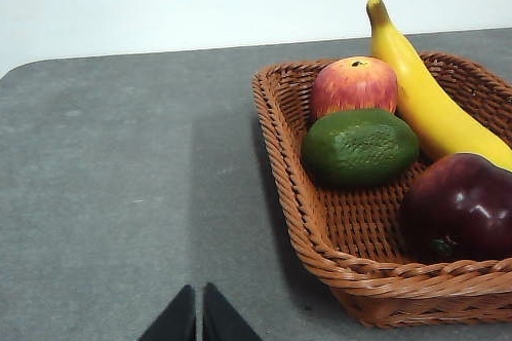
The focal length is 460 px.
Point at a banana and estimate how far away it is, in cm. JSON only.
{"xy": [428, 93], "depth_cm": 37.1}
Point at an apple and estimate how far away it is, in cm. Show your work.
Position in the image: (355, 86)
Opposite edges: (312, 89), (396, 82)
Size in the image = √((396 - 312)² + (89 - 82)²) = 84 px
Actual size ≈ 6.5 cm
Distance = focal length · actual size / size in the image = 460 · 6.5 / 84 = 35.6 cm
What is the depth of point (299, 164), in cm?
33.4
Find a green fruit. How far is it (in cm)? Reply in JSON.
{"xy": [361, 148], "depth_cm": 31.6}
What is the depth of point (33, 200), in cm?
38.3
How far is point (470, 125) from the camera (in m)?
0.34
